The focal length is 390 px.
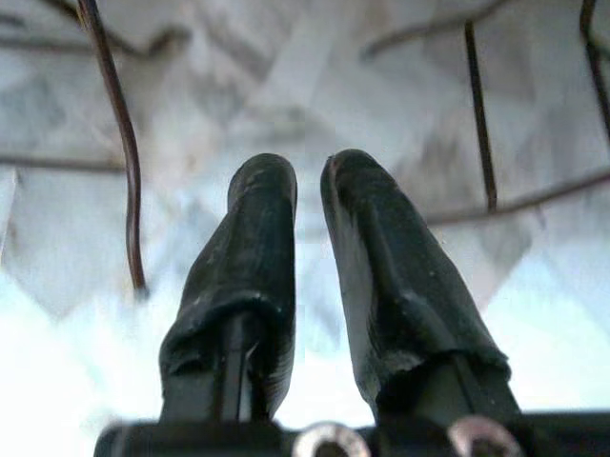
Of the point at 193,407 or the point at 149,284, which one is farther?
the point at 149,284

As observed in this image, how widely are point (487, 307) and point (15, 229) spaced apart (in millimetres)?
950

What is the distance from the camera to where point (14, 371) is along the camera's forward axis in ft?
2.197

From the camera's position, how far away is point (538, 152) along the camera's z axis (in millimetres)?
840

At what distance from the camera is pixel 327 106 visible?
0.874 metres

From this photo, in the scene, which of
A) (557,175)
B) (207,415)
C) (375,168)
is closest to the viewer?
(207,415)

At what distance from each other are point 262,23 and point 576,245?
901 mm

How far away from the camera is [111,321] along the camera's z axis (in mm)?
700

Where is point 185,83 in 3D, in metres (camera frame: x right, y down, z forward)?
(-0.280, -0.340, 0.903)

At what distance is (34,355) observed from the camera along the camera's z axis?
680 mm

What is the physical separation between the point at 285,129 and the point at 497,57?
0.532 meters

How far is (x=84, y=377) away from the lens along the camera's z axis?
2.185 feet

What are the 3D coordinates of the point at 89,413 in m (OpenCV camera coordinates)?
(-0.364, 0.318, 0.647)

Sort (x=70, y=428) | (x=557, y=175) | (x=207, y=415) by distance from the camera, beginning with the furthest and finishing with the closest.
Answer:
(x=557, y=175), (x=70, y=428), (x=207, y=415)

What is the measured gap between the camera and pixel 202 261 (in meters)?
0.070

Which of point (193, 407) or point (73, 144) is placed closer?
point (193, 407)

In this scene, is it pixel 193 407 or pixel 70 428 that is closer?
pixel 193 407

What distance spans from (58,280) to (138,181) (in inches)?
9.51

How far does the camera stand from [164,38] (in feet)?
3.001

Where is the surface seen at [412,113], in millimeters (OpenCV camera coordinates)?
(249, -259, 873)

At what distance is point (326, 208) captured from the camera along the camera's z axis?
89 mm

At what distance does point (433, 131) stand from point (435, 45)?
277 millimetres

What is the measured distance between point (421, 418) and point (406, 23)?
1054mm
